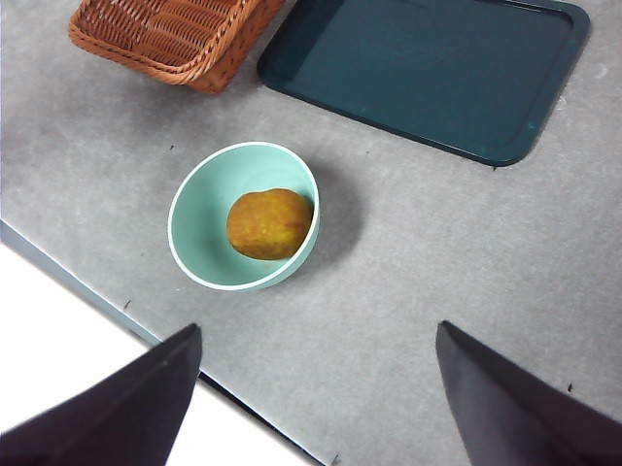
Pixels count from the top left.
Input: If something struck the plate seen at [429, 68] on its left as seen in the photo, would the plate seen at [429, 68] move toward the middle or the edge of the frame?
Output: the edge
Input: Swinging the camera to the left, is the teal bowl seen at [199, 227] lost from view later or earlier than the middle of the current shot?
Output: later
Input: Suppose a toy car drives from the teal bowl seen at [199, 227] straight to the photo's right side. Does it have to cross the middle of the photo?
Output: yes
